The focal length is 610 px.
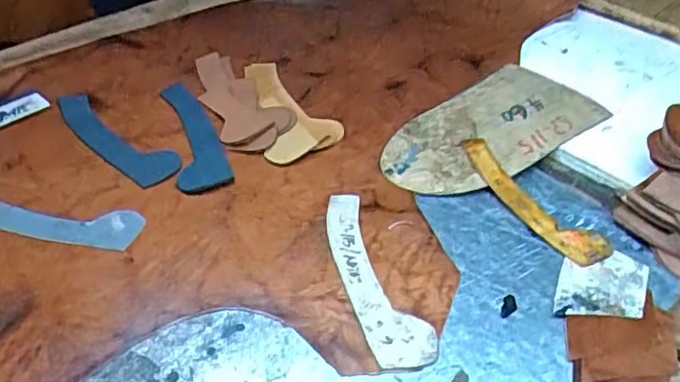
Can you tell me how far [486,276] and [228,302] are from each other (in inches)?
9.33

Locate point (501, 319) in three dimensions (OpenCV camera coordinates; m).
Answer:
(0.140, 0.111, 0.534)

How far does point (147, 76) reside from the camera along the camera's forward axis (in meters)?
0.813

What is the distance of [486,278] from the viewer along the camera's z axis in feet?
1.870

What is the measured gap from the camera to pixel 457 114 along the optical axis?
73.8cm

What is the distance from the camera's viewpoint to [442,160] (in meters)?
0.684

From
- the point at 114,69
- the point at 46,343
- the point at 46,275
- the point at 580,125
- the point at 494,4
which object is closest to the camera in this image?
the point at 46,343

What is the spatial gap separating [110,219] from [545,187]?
0.448 meters

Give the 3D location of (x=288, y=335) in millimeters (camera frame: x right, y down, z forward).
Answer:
(-43, 121, 512)

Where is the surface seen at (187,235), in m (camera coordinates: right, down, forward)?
(-0.148, 0.043, 0.597)

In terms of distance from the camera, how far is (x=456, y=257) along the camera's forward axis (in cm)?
58.8

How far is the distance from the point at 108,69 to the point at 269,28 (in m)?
0.232

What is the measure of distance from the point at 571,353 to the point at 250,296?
0.273m

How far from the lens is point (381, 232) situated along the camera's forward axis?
60.5cm

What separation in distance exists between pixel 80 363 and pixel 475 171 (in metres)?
0.427

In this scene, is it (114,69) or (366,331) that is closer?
(366,331)

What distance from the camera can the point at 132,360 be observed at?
0.490 m

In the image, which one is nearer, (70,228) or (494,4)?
(70,228)

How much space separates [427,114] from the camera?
0.739 m

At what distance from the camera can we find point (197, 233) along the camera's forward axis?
597mm

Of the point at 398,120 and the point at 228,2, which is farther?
the point at 228,2

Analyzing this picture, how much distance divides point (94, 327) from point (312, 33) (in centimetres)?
56.0

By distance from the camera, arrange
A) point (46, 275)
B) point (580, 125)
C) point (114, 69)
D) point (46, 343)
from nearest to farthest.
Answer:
point (46, 343) → point (46, 275) → point (580, 125) → point (114, 69)
